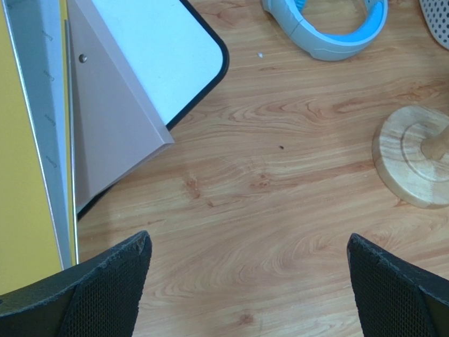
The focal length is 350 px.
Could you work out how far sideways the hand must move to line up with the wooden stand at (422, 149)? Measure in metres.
0.236 to the right

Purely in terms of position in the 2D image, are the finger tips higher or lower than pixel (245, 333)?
higher

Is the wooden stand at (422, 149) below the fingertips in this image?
no

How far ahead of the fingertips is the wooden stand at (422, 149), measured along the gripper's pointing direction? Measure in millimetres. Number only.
277

